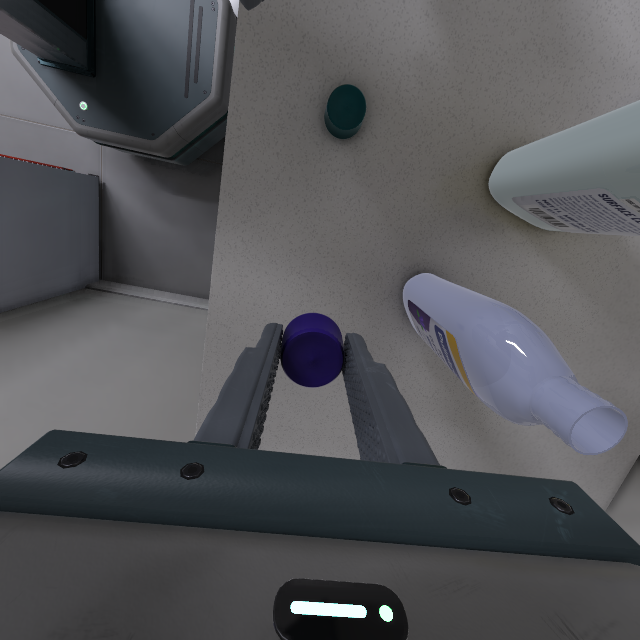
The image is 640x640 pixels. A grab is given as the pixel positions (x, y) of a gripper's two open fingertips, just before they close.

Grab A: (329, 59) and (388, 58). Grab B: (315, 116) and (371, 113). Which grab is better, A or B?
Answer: B

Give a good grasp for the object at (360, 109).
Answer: [[315, 105], [371, 127]]

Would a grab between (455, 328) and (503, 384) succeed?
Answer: No

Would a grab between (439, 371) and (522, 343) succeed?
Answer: Yes

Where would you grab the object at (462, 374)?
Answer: [[443, 372], [482, 282]]

